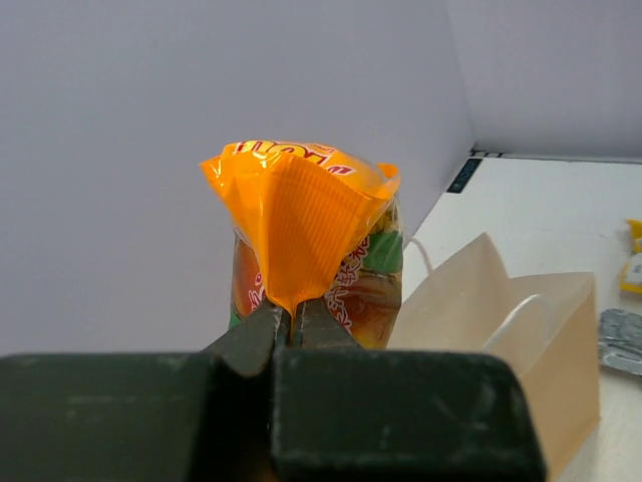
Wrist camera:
- From the camera, how far is pixel (x=28, y=205)? Round it.
- 14 in
- What's the range from the camera to pixel (x=196, y=213)? Round it.
- 18 in
- Pixel (x=584, y=313) nearer to the lens than pixel (x=613, y=73)? (Y/N)
- Y
- Which is nearer to us in this shot, pixel (x=552, y=295) or pixel (x=440, y=198)?
- pixel (x=552, y=295)
